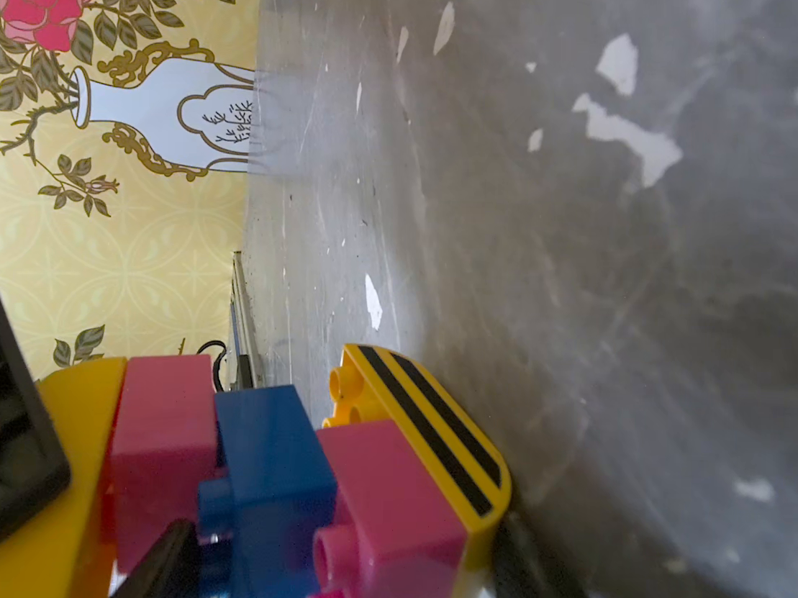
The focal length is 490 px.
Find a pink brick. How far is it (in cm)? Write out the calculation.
Pixel: (162, 452)
Endpoints: (110, 466), (216, 459)
Size in pixels = √((216 - 110)² + (466 - 459)²) = 106 px
True size ≈ 1.9 cm
Depth = focal length · true size / size in pixels = 490 · 1.9 / 106 = 8.8 cm
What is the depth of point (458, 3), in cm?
10.5
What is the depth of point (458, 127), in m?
0.102
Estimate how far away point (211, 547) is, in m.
0.082
